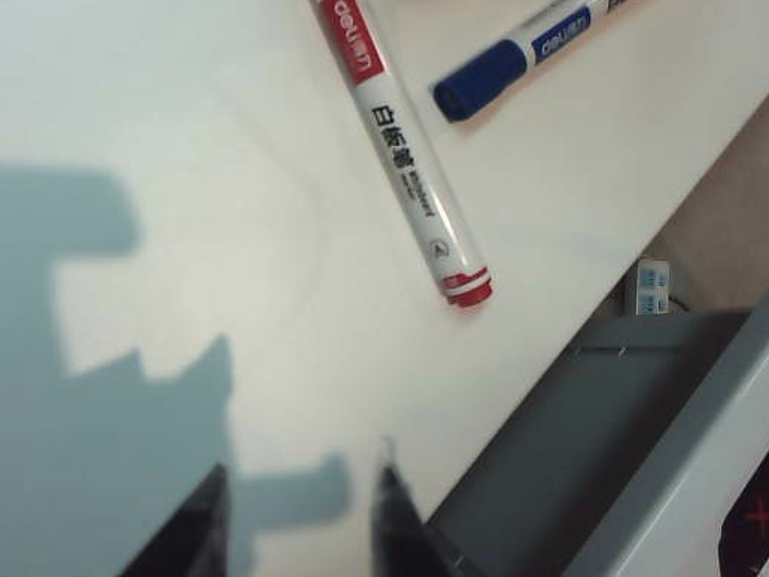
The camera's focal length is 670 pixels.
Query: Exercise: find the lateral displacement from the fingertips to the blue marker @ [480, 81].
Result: 45 millimeters to the right.
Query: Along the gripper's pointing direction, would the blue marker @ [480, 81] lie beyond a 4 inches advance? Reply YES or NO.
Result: YES.
